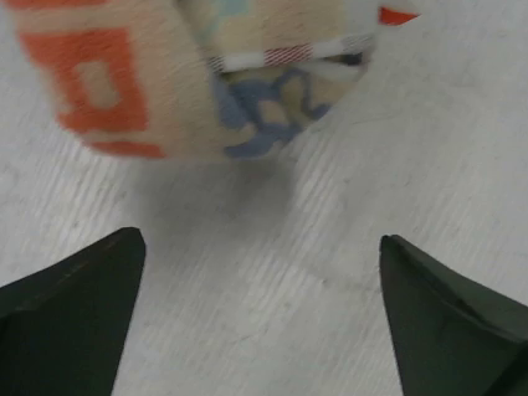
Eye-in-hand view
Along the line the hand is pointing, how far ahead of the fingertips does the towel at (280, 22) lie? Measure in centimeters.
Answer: 6.9 cm
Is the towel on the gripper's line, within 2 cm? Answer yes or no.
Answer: No
